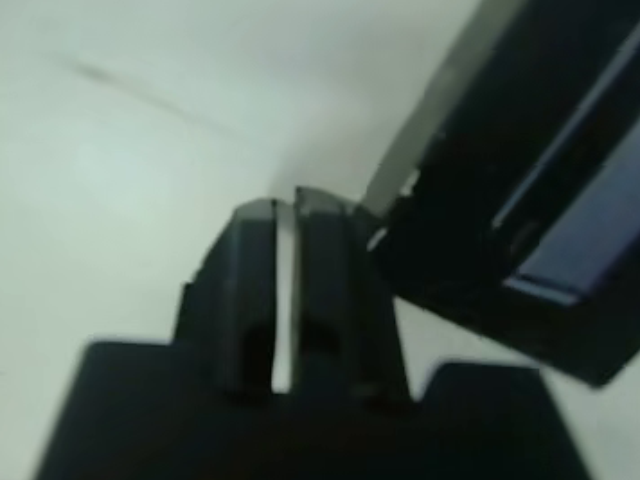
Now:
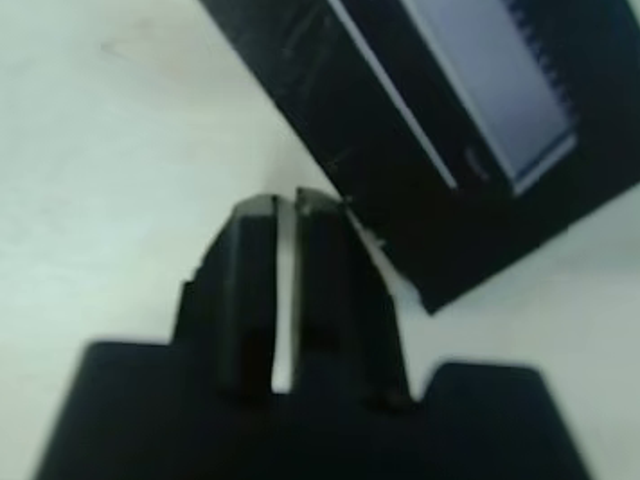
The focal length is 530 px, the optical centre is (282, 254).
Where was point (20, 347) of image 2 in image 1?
hidden
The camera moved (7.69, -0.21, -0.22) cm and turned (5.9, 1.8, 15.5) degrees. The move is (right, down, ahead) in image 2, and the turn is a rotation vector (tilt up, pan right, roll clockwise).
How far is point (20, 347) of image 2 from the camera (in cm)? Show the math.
Match in image 1: hidden, so can't triangulate
Estimated depth ~ 13.3 cm
